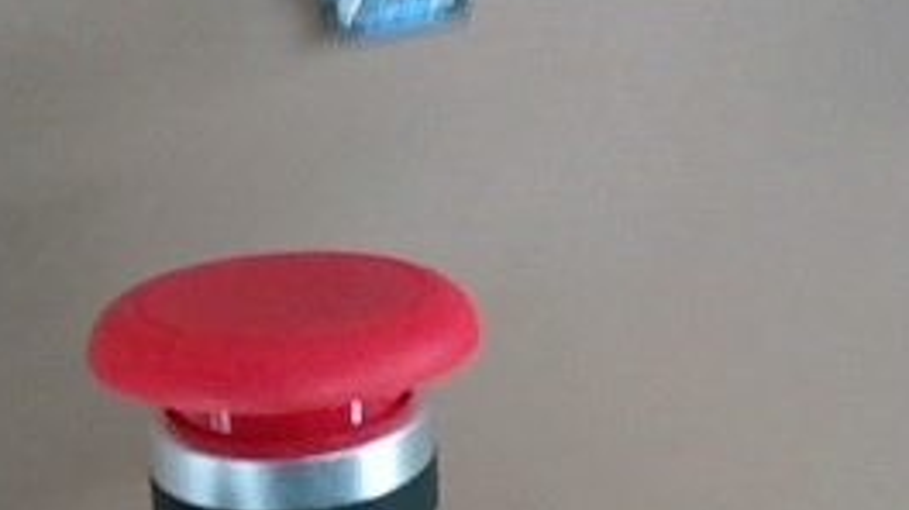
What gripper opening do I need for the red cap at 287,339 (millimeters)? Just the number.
38
